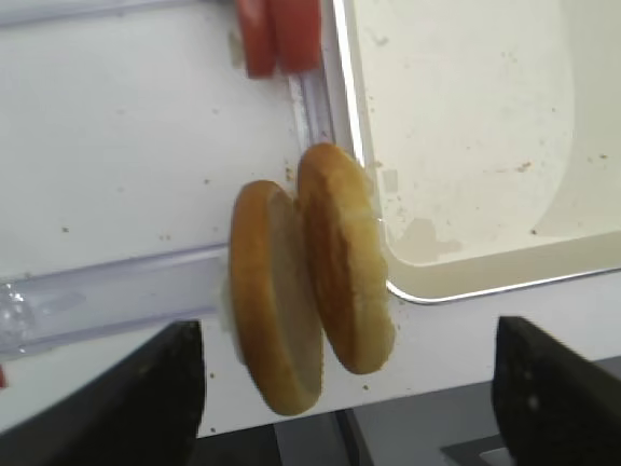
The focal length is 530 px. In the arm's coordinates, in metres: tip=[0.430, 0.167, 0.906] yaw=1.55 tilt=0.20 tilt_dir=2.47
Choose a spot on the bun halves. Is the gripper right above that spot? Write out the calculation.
Bun halves: pixel (302, 274)
Going straight down, the gripper lands at: (325, 278)
Gap right in the image ~ -0.007 m
Gap up in the image ~ -0.004 m
Image right, in the arm's axes = (cos(yaw), sin(yaw)) = (cos(1.55), sin(1.55)) = (0.021, 1.000)
Image up, in the arm's axes = (-sin(yaw), cos(yaw)) = (-1.000, 0.021)
Move = gap right * image right + gap up * image up = -0.007 * (0.021, 1.000) + (-0.004) * (-1.000, 0.021) = (0.004, -0.007) m
Target = tip + move = (0.430, 0.167) + (0.004, -0.007) = (0.434, 0.160) m
Distance to move = sqrt(0.004**2 + (-0.007)**2) = 0.008 m
Lined up (within 0.02 m)? 0.008 < 0.02, so yes
